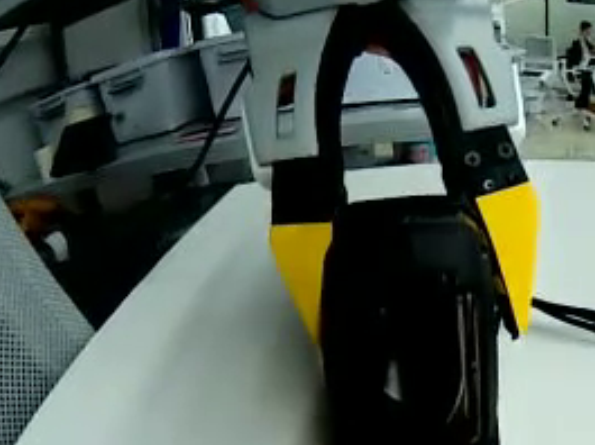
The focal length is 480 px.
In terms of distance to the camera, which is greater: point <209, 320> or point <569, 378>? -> Looking at point <209, 320> and point <569, 378>, the one further back is point <209, 320>.
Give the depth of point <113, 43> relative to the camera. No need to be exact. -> The camera is separated from point <113, 43> by 203 centimeters.
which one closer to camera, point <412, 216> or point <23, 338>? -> Depth-wise, of point <412, 216> and point <23, 338>, the nearer is point <412, 216>.
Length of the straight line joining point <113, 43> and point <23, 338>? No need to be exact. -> A string stretched from point <113, 43> to point <23, 338> would measure 213 centimeters.
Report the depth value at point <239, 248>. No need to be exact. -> The estimated depth of point <239, 248> from the camera is 36 centimeters.
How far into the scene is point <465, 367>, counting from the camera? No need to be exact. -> From the viewpoint of this photo, point <465, 367> is 10 centimeters away.
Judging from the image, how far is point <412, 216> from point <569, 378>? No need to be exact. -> The vector from point <412, 216> to point <569, 378> has a length of 11 centimeters.
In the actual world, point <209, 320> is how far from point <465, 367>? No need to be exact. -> The distance of point <209, 320> from point <465, 367> is about 19 centimeters.
